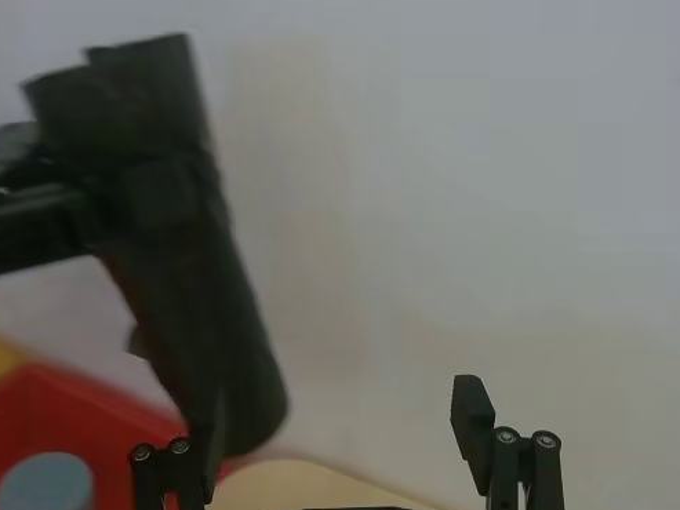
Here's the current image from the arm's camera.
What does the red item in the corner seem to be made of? Probably plastic
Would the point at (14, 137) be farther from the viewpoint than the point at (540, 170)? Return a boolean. False
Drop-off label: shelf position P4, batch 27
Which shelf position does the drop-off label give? The label gives shelf position P4.
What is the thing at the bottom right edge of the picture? A black gripper finger
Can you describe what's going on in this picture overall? A blurry, dark, tube-like object slants across the left side in front of a pale, mostly plain background. Two black gripper fingers poke up from the bottom edge. A red item with a bluish-grey rounded shape is in the lower left, and a tan surface shows along the bottom.
